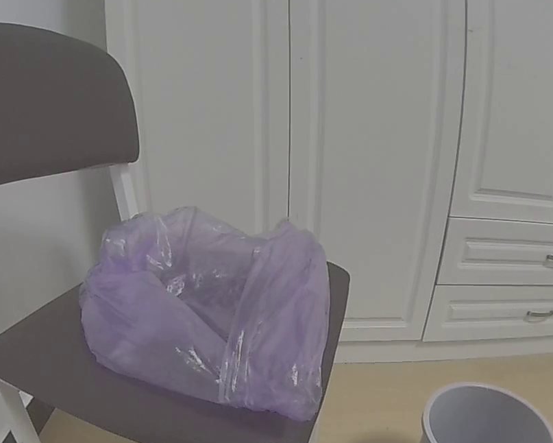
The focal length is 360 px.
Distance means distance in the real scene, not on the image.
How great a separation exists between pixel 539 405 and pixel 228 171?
1032 mm

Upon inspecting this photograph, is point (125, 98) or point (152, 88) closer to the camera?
point (125, 98)

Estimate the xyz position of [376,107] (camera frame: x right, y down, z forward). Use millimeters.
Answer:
(222, -256, 784)

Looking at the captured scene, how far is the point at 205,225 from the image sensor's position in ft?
1.542

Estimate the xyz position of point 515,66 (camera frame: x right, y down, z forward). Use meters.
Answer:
(0.575, -0.389, 0.763)

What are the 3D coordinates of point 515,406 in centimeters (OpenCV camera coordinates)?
(43.1, 30.1, 50.7)

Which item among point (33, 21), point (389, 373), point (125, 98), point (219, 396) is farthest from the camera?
point (389, 373)

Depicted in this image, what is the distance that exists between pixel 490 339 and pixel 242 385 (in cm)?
105.0

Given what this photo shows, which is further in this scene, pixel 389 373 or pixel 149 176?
pixel 389 373

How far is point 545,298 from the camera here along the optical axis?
932 millimetres

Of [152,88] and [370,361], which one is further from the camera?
[370,361]

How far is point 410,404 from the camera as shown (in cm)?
80.9

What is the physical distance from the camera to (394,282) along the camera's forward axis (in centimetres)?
90.0

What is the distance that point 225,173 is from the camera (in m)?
0.806

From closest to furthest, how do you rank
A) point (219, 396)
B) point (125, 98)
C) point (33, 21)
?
point (219, 396) → point (125, 98) → point (33, 21)

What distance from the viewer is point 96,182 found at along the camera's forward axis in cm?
104.2

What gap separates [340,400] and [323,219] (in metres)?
0.459

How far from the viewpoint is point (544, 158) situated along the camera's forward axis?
0.826 meters

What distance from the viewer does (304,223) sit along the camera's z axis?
852 millimetres

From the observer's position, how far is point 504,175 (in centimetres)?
83.5

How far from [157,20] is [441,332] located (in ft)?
3.514

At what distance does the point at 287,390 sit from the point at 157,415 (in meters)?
0.104

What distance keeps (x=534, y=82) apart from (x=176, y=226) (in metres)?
0.908
